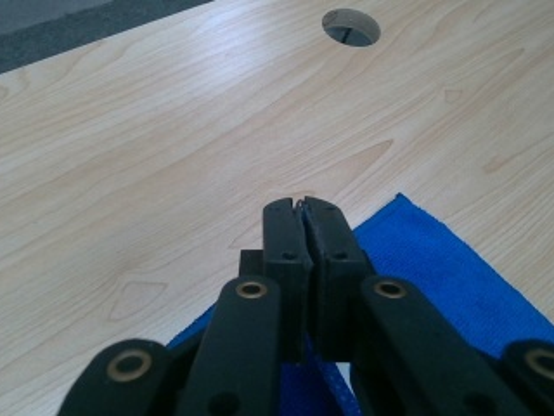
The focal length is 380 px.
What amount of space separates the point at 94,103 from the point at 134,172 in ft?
0.206

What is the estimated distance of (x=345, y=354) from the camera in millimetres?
83

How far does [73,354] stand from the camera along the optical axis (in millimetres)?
165

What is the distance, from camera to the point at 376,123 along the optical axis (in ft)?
0.859

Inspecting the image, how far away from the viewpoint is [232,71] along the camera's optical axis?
10.59 inches

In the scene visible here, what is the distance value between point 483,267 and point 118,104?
243mm

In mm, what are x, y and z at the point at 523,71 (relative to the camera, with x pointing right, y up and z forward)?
(201, 111, 314)

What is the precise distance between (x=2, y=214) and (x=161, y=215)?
0.277 feet

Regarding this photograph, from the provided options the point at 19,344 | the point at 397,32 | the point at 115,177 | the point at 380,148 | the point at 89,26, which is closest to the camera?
the point at 19,344

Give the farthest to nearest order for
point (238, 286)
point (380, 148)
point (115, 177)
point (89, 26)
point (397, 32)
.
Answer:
point (89, 26), point (397, 32), point (380, 148), point (115, 177), point (238, 286)

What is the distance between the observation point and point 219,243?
0.202 meters

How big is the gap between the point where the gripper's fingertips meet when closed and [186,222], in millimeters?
108

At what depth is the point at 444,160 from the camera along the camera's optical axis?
254 millimetres

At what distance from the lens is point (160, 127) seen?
0.236 metres

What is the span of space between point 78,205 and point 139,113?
0.073 m

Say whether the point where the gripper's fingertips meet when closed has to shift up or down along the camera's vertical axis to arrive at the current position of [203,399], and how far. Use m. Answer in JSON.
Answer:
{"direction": "down", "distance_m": 0.019}

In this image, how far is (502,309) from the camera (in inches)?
8.03

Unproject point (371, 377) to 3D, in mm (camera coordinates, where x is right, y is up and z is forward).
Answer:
(18, -32, 73)

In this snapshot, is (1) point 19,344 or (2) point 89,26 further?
(2) point 89,26

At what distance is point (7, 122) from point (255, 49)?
0.176m

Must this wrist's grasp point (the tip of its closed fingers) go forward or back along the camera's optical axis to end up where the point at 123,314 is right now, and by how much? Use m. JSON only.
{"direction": "forward", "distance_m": 0.064}

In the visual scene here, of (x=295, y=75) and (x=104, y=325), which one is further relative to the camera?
(x=295, y=75)

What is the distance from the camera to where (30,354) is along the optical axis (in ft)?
0.534

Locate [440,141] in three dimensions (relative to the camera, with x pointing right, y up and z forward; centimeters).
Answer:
(11.2, 4.6, 26.2)

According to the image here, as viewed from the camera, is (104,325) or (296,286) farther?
(104,325)

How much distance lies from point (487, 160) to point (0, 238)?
0.298 m

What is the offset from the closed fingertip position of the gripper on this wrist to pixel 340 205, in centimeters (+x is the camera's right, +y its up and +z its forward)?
(3.2, 0.8, 11.2)
